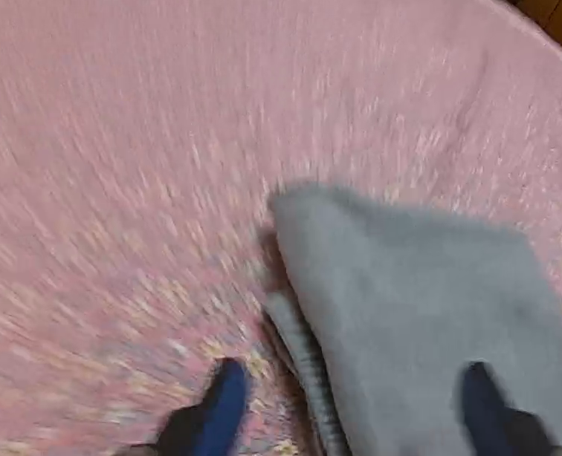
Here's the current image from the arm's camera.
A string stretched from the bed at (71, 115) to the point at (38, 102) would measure 3.5 cm.
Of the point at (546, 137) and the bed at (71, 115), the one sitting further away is the point at (546, 137).
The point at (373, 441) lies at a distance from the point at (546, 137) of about 41.9 cm.
